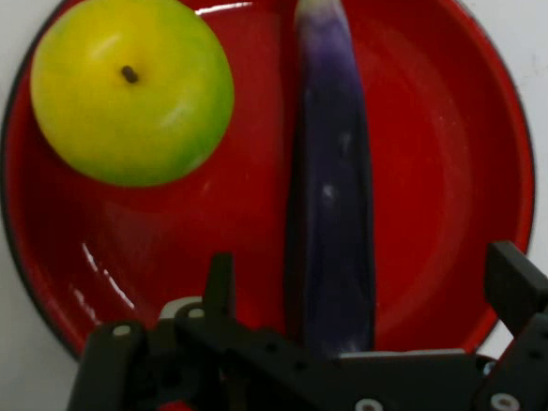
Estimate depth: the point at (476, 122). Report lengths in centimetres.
28.6
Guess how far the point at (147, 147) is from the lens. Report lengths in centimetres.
22.6
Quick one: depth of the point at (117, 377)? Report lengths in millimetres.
111
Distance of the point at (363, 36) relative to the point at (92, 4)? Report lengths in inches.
5.4
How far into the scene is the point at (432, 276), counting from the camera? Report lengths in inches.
10.8
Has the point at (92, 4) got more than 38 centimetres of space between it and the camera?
no
